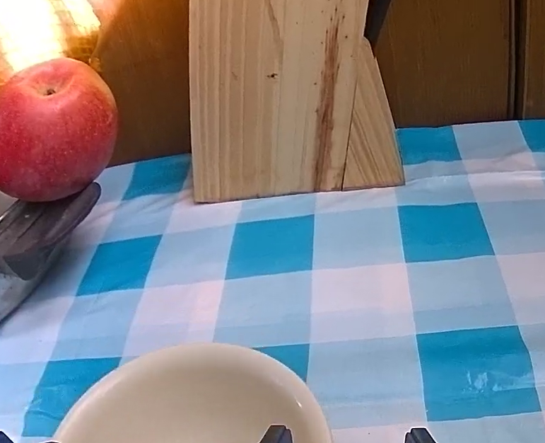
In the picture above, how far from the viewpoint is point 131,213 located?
418 millimetres

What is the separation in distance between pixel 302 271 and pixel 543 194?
6.99 inches

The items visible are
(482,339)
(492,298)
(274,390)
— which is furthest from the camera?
(492,298)

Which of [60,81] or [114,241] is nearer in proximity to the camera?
[60,81]

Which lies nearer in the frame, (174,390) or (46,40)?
(174,390)

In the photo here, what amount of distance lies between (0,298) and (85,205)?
0.093 metres

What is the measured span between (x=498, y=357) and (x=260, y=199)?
212 mm

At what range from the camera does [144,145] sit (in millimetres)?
472

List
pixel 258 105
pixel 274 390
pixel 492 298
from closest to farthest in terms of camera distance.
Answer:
pixel 274 390 < pixel 492 298 < pixel 258 105

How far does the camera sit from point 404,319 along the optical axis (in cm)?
27.2

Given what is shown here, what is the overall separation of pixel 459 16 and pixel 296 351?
0.281m

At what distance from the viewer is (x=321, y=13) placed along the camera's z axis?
309mm

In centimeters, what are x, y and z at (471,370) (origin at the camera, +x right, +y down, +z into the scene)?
(9.7, 7.1, 23.6)

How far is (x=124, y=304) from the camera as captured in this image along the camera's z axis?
33.0 centimetres

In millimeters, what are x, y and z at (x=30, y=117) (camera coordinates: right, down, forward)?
(-134, -62, 268)

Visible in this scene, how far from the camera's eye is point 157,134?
46.4 cm

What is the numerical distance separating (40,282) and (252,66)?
0.216 meters

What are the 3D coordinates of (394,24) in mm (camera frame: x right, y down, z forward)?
(88, -155, 383)

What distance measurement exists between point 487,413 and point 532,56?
0.293 m

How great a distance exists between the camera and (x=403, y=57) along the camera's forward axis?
399 millimetres

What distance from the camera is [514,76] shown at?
15.55 inches

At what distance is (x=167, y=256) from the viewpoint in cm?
36.2
